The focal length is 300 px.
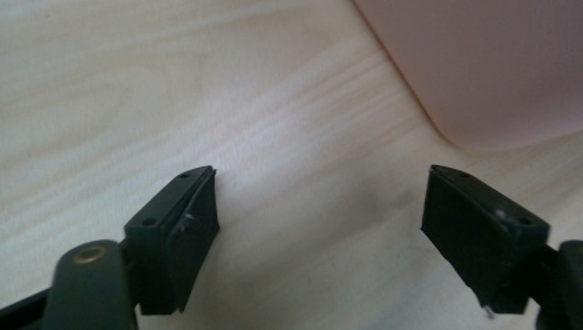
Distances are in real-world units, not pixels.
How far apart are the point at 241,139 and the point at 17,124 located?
7.6 cm

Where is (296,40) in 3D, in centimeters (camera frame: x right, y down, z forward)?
(0.2, -5.3, 12.7)

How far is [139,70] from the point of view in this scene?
11.2cm

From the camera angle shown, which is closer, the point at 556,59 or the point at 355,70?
the point at 556,59

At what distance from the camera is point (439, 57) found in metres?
0.111

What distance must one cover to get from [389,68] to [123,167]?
0.376 feet

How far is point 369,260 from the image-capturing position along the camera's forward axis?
11.3cm

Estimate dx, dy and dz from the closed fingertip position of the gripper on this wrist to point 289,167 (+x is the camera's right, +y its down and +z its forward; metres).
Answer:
(-0.010, -0.007, 0.001)

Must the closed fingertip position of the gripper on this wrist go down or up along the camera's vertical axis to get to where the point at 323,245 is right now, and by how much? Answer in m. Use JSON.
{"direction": "down", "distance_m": 0.022}

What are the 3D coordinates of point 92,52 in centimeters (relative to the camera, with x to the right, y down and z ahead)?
(-7.4, -4.2, 11.1)

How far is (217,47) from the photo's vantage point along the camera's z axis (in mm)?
120

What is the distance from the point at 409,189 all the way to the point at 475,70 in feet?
0.161

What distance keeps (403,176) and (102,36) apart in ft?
0.426

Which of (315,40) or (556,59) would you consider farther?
(315,40)

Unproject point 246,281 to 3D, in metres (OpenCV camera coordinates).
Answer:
(-0.016, 0.040, 0.104)

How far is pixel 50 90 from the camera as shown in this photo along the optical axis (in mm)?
106

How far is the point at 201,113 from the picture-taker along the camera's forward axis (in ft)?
0.371

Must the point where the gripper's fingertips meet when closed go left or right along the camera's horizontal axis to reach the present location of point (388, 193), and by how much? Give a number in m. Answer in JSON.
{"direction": "right", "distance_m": 0.029}

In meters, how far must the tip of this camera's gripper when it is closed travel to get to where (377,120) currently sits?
0.039

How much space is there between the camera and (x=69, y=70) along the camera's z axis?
0.354ft

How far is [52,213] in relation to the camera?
3.85 inches

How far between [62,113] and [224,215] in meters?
0.068

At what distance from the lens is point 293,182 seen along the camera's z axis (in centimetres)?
11.4

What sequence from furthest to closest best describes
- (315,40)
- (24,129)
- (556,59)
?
(315,40) > (24,129) > (556,59)

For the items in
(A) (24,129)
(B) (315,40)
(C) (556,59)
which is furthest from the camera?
(B) (315,40)

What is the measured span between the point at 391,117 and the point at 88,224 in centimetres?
12.0
